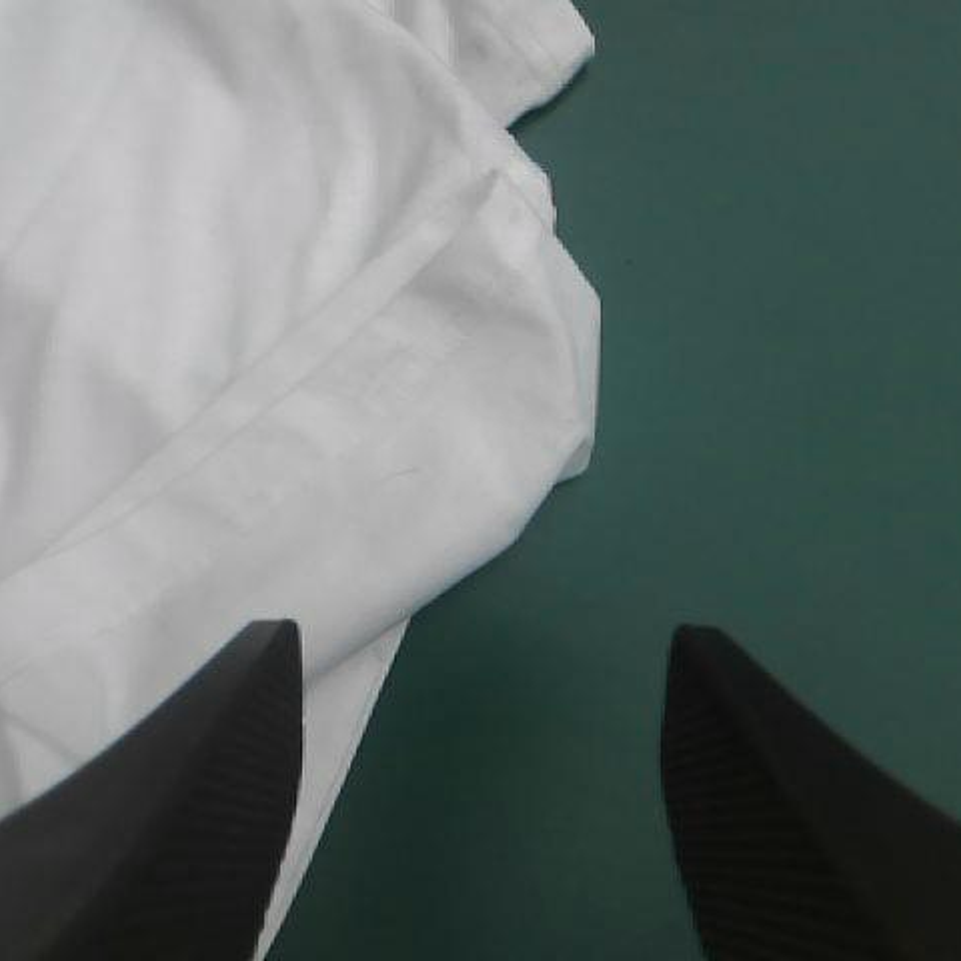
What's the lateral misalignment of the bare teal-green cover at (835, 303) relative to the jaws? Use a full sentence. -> The off-center distance of the bare teal-green cover at (835, 303) from the gripper centerline is 10.5cm right.
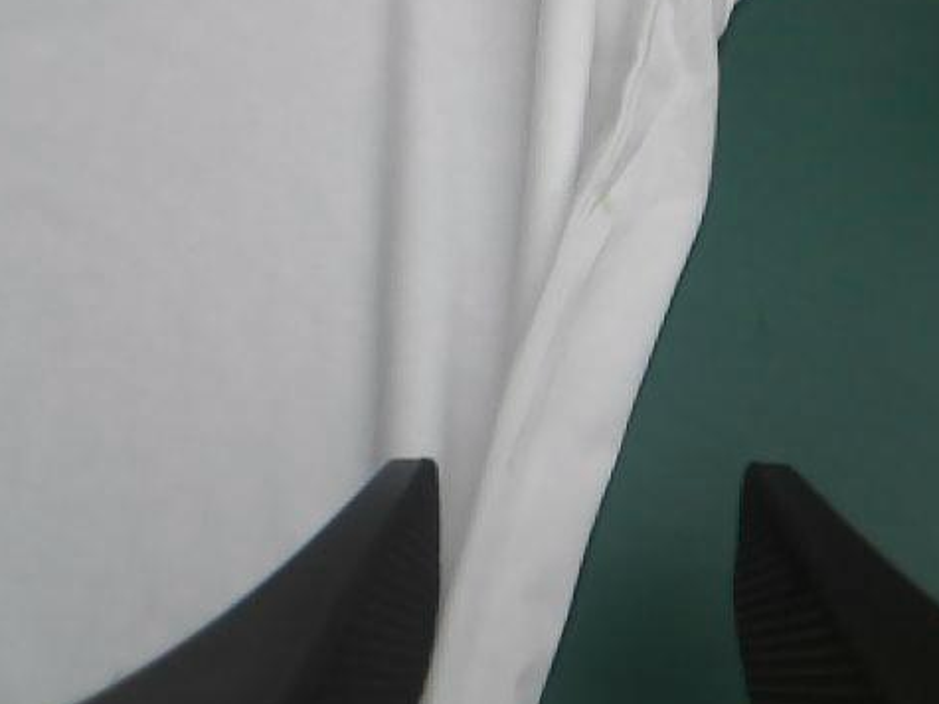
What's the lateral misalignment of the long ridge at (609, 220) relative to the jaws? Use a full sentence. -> The off-center distance of the long ridge at (609, 220) from the gripper centerline is 0.8cm right.
